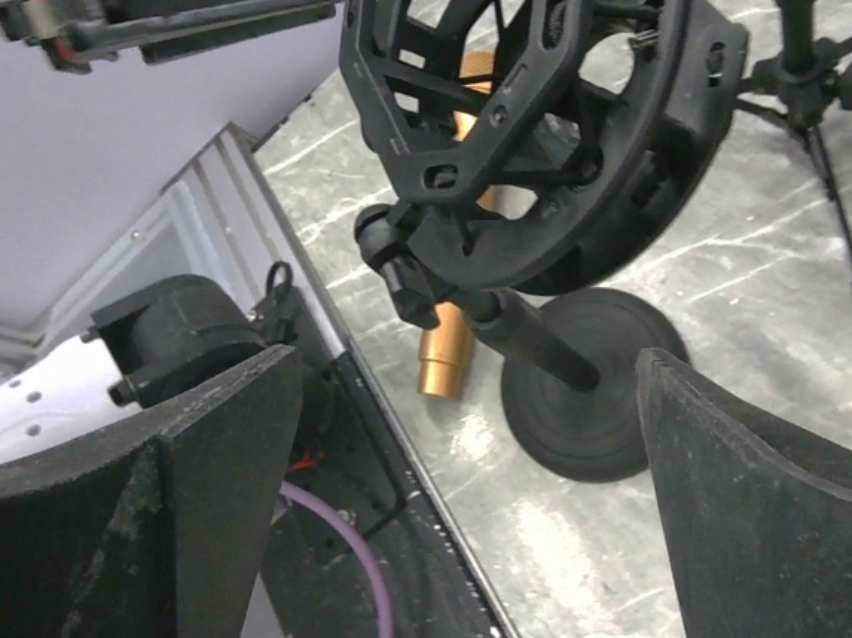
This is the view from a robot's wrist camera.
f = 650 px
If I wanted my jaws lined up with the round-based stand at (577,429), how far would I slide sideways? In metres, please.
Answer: right 0.053
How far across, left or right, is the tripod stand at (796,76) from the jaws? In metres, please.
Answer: right 0.151
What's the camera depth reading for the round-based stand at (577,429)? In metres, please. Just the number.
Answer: 0.354
